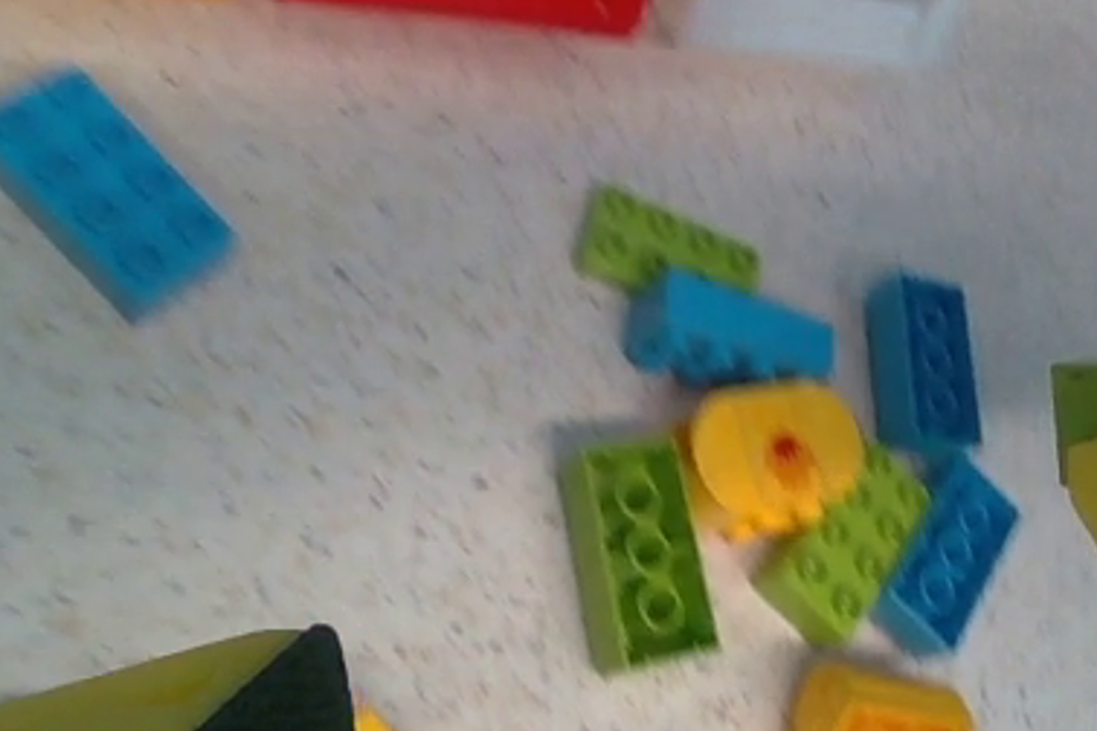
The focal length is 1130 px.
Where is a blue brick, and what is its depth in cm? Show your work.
Position in the image: (56, 143)
Endpoints: (11, 96), (188, 284)
Size in pixels = √((188 - 11)² + (284 - 96)²) = 258 px
True size ≈ 6.5 cm
Distance from the camera = focal length × true size / size in pixels = 1130 × 6.5 / 258 = 28.5 cm
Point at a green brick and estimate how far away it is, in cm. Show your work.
Position in the image: (622, 491)
Endpoints: (614, 446), (657, 659)
Size in pixels = √((657 - 614)² + (659 - 446)²) = 217 px
True size ≈ 6.2 cm
Distance from the camera = focal length × true size / size in pixels = 1130 × 6.2 / 217 = 32.3 cm
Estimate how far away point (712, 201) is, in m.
0.415
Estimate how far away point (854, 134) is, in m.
0.467
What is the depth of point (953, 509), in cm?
39.0
